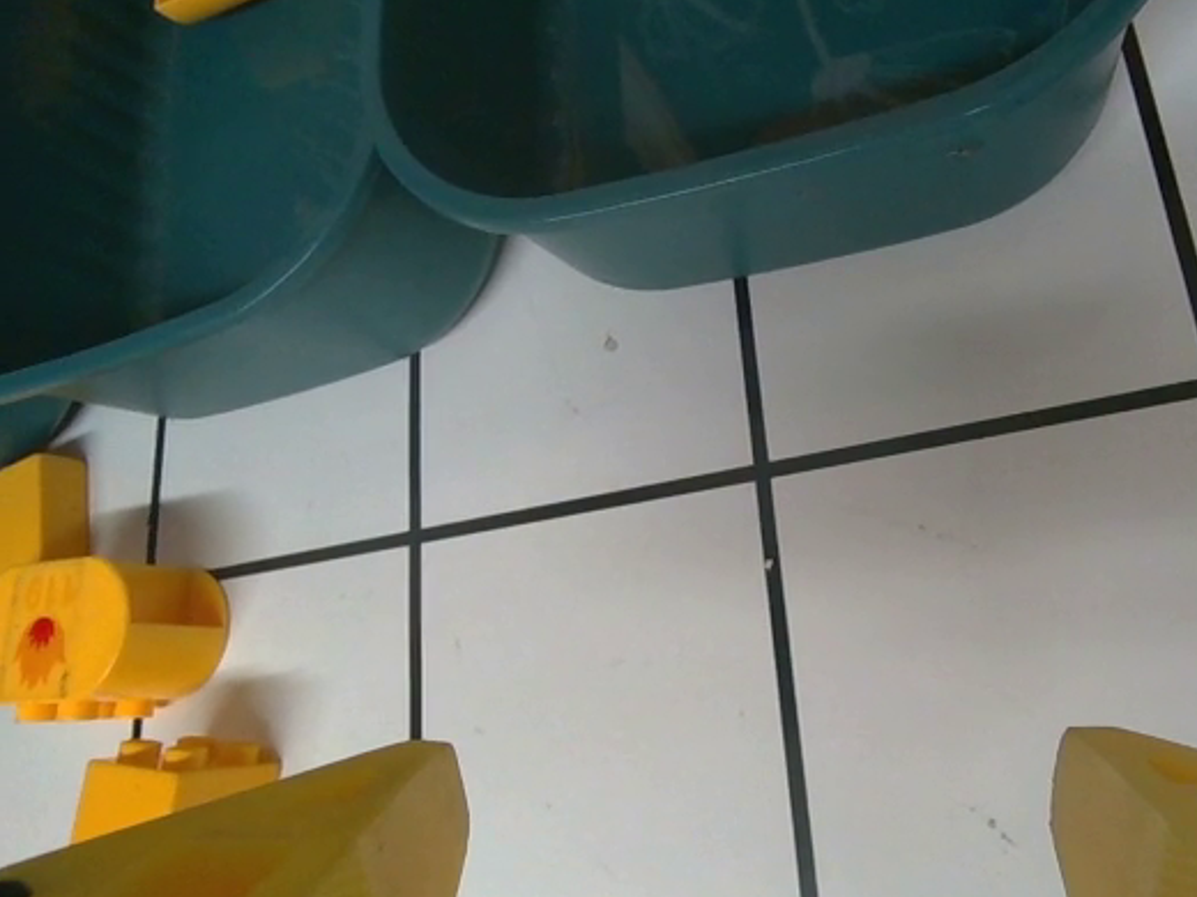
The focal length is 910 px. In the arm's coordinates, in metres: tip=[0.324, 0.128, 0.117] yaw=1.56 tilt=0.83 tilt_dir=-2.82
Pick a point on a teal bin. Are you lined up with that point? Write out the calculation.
Teal bin: at (680, 83)
Spot straight below the gripper: (929, 759)
Offset right in the picture ≈ -0.050 m
Offset up in the picture ≈ 0.172 m
Picture right, in the arm's axes = (cos(yaw), sin(yaw)) = (cos(1.56), sin(1.56)) = (0.011, 1.000)
Picture up, in the arm's axes = (-sin(yaw), cos(yaw)) = (-1.000, 0.011)
Move = offset right · picture right + offset up · picture up = -0.050 · (0.011, 1.000) + 0.172 · (-1.000, 0.011) = (-0.173, -0.048) m
Goal = tip + move = (0.324, 0.128) + (-0.173, -0.048) = (0.151, 0.080) m
Length of the move = √((-0.173)² + (-0.048)²) = 0.180 m
Lined up (within 0.02 m)? 0.180 ≥ 0.02, so no
